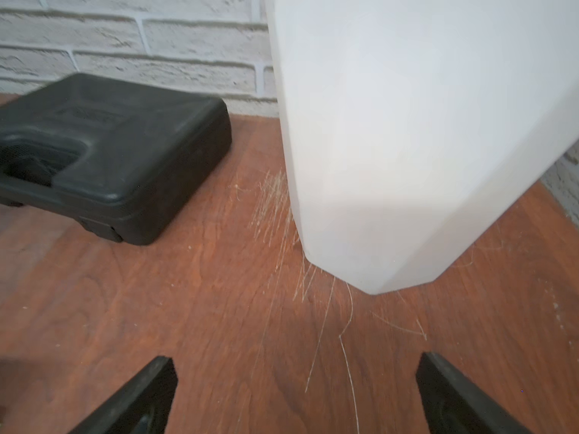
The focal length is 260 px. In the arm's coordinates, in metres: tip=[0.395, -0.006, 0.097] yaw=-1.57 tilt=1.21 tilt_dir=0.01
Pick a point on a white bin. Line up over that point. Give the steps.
White bin: at (419, 137)
Where the gripper would land: (301, 415)
Offset right in the picture ≈ 0.049 m
Offset up in the picture ≈ 0.070 m
Picture right, in the arm's axes = (cos(yaw), sin(yaw)) = (cos(-1.57), sin(-1.57)) = (0.001, -1.000)
Picture up, in the arm's axes = (-sin(yaw), cos(yaw)) = (1.000, 0.001)
Move = offset right × picture right + offset up × picture up = 0.049 × (0.001, -1.000) + 0.070 × (1.000, 0.001) = (0.070, -0.049) m
New position = tip + move = (0.395, -0.006) + (0.070, -0.049) = (0.465, -0.055) m
Distance to move = √(0.070² + (-0.049)²) = 0.085 m
Lined up to begin with (within 0.02 m)? 0.085 ≥ 0.02, so no
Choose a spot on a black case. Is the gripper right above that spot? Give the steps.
Black case: at (96, 151)
Where the gripper would land: (301, 415)
Offset right in the picture ≈ -0.186 m
Offset up in the picture ≈ 0.173 m
Picture right, in the arm's axes = (cos(yaw), sin(yaw)) = (cos(-1.57), sin(-1.57)) = (0.001, -1.000)
Picture up, in the arm's axes = (-sin(yaw), cos(yaw)) = (1.000, 0.001)
Move = offset right × picture right + offset up × picture up = -0.186 × (0.001, -1.000) + 0.173 × (1.000, 0.001) = (0.173, 0.186) m
New position = tip + move = (0.395, -0.006) + (0.173, 0.186) = (0.568, 0.180) m
Distance to move = √(0.173² + 0.186²) = 0.254 m
Lined up (within 0.02 m)? 0.254 ≥ 0.02, so no
